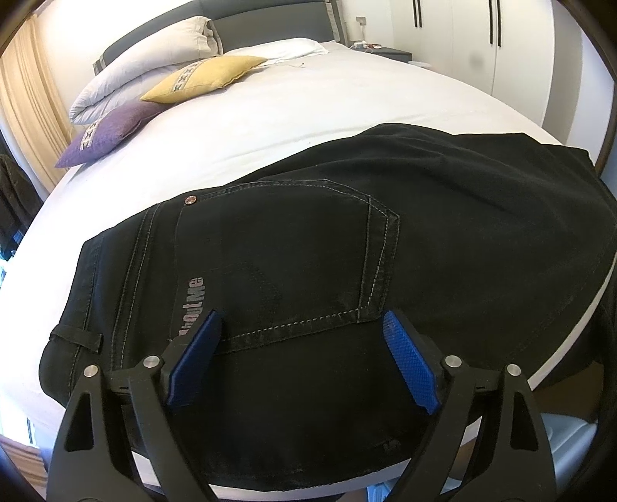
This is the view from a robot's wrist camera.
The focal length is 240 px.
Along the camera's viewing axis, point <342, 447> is eight centimetres out.
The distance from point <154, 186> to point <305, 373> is thirty-two centimetres.
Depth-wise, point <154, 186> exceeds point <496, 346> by twenty centimetres.
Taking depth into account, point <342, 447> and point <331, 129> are thirty-three centimetres apart.
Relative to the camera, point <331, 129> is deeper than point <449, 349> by twenty centimetres.
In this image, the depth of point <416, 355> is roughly seven centimetres.
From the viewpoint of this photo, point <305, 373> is nine centimetres away.
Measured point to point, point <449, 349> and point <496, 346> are three centimetres apart.
